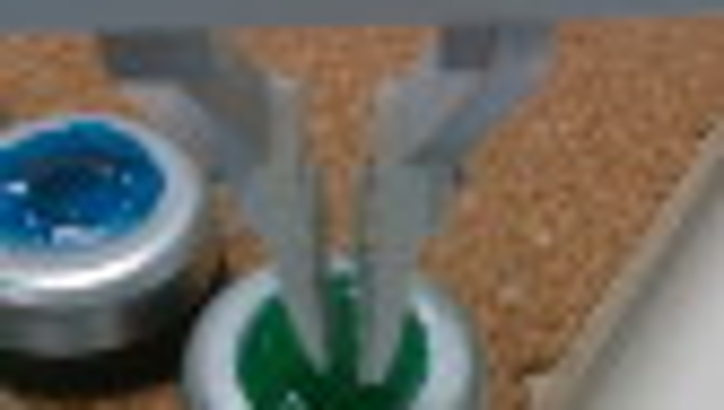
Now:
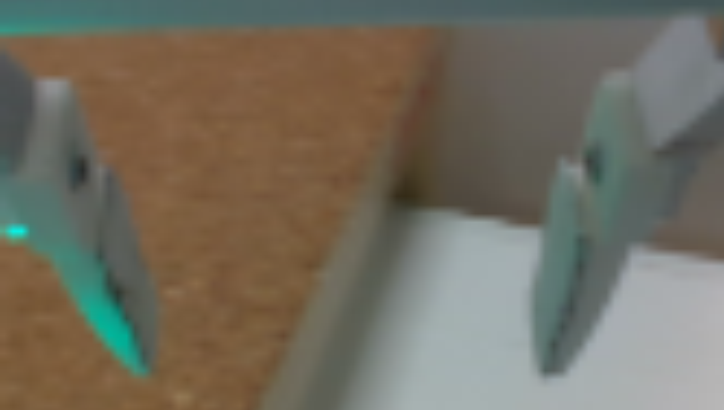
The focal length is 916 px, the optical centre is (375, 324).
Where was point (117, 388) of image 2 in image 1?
[477, 209]
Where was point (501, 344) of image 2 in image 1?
out of view
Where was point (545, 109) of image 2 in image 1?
out of view
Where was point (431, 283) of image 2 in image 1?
out of view
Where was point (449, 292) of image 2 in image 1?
out of view
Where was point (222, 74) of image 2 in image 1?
out of view
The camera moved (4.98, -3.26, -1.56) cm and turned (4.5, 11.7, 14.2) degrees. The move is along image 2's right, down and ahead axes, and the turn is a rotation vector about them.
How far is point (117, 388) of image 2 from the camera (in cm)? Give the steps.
In image 1: (477, 209)
Lens distortion: small
Corrected for the turn = (477, 209) rotated by (-4.5, -11.7, -14.2) degrees = (269, 283)
Disparity in x = 269 - 117 = 152 px
Pixels from centre = 269 - 375 = -106 px
Depth = (focal length × move right - pixels from centre × move ahead) / disparity = (916 × 4.98 - (-106) × (-1.56)) / 152 = (4561.68 - 165.36) / 152 = 4396.32 / 152 = 28.9 cm
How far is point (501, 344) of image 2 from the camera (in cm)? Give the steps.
In image 1: out of view, so can't triangulate
Depth ≈ 44.7 cm
